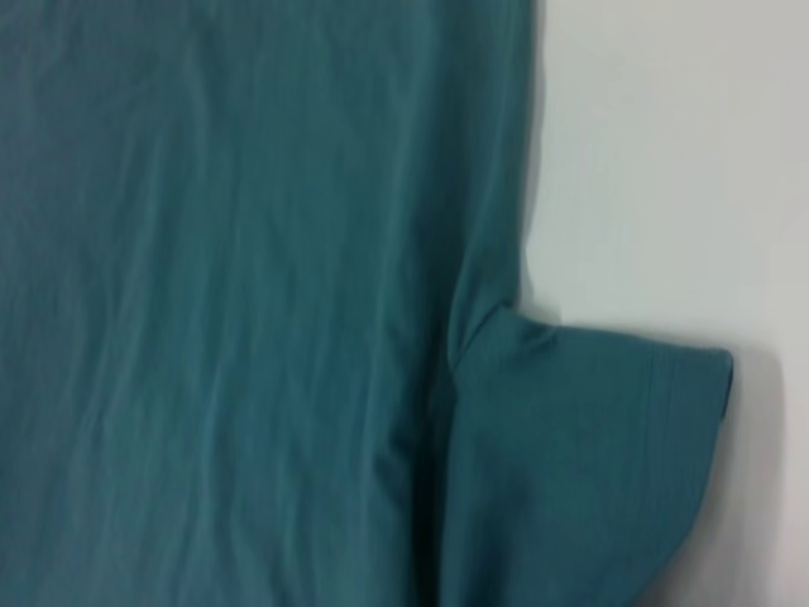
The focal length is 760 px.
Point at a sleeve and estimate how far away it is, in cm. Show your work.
Pixel: (583, 439)
Edge pixels: (446, 450), (699, 500)
Span in pixels = √((699 - 446)² + (500 - 450)²) = 258 px
Actual span ≈ 8.1 cm
Depth = focal length × actual span / span in pixels = 760 × 8.1 / 258 = 23.9 cm
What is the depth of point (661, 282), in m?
0.240
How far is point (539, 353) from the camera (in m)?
0.253
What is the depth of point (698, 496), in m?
0.210
